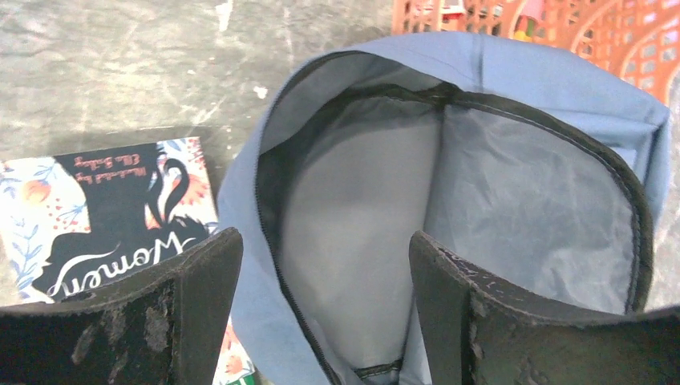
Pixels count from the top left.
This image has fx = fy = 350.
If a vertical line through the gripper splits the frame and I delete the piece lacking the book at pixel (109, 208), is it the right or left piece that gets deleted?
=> Right
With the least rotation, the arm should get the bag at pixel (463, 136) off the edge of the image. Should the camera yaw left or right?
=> Left
